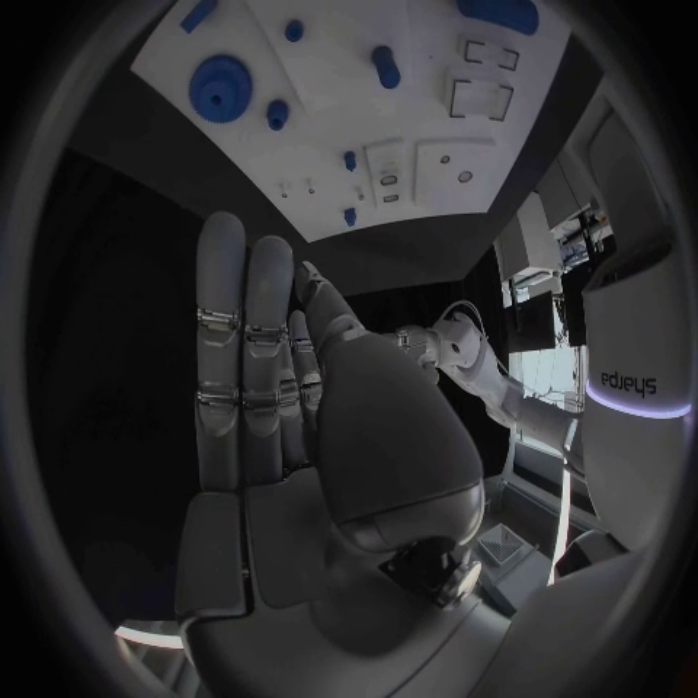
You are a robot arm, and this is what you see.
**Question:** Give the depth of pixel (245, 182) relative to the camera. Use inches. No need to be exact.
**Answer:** 9 inches

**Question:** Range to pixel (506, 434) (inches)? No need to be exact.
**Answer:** 43 inches

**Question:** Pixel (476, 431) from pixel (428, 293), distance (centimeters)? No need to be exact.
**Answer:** 90 centimeters

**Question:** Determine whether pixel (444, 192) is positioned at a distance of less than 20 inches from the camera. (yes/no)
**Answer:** yes

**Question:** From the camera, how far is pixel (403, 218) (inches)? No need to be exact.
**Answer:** 13 inches

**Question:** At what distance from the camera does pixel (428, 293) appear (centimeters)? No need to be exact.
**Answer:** 129 centimeters

